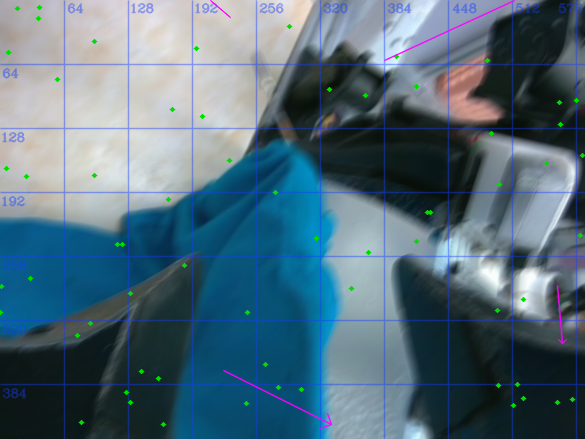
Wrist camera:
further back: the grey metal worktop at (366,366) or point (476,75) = Point (476,75)
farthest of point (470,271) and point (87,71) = Point (470,271)
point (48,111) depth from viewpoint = 36.5 centimeters
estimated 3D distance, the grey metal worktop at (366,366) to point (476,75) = 64.3 centimeters
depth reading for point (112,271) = 35.4 centimeters
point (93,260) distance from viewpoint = 34.7 centimeters
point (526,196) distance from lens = 17.3 centimeters
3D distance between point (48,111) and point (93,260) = 16.3 centimeters
